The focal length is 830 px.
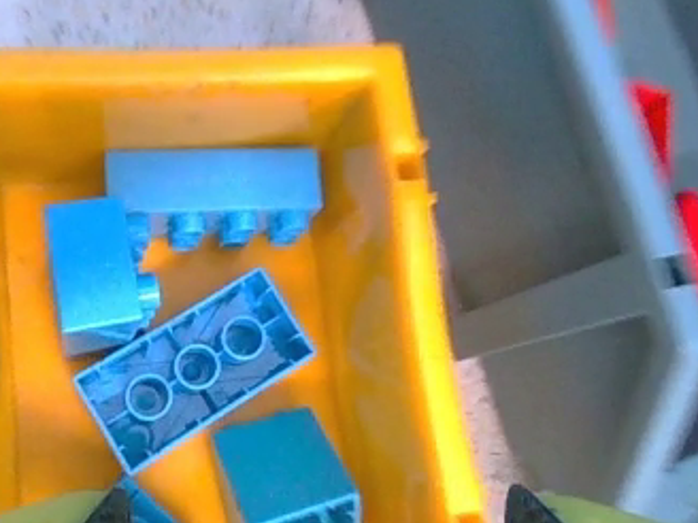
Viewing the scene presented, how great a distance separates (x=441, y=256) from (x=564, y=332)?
0.260 ft

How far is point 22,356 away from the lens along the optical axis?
0.793 ft

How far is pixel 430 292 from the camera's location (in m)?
0.207

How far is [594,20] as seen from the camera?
0.624 feet

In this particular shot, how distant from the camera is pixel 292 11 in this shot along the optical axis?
0.300 meters

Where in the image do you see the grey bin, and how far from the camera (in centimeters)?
(628, 319), 19.7 centimeters

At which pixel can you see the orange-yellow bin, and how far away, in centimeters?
(413,362), 20.5 centimeters

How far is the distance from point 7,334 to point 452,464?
13.0 cm

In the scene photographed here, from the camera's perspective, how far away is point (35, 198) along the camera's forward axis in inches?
9.86

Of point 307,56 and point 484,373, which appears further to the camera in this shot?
point 484,373

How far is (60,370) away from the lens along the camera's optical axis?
245 mm

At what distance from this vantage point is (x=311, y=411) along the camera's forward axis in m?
0.253

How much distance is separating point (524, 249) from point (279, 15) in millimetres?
129

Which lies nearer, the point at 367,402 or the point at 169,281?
the point at 367,402

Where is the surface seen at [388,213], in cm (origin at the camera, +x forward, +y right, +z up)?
(21.2, 1.0, 1.2)

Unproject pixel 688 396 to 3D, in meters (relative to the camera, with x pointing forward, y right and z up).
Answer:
(0.190, 0.076, -0.030)

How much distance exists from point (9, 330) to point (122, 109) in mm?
81

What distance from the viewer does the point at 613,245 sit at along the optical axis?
0.196m

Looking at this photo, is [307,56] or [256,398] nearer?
[307,56]
